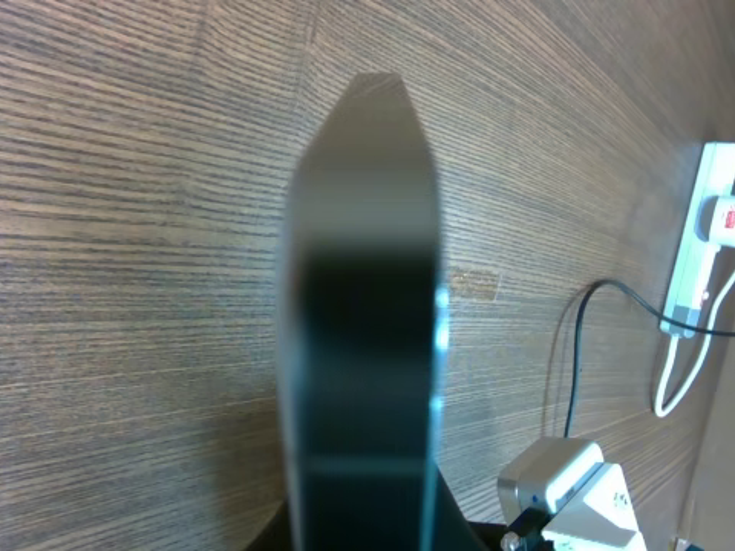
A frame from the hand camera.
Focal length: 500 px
Taking depth into account, pixel (695, 257) and pixel (63, 264) are 558 mm apart.
From the camera's viewpoint, the farther of pixel (426, 101) and pixel (104, 339) is pixel (426, 101).
A string stretched from pixel (426, 101) to pixel (92, 190) would measure 141 mm.
distance from pixel (584, 238) to pixel (104, 339) is roughly 313 mm
From the lens, pixel (63, 264) is about 135 mm away.
Looking through the camera, pixel (92, 190) is about 137 mm away.
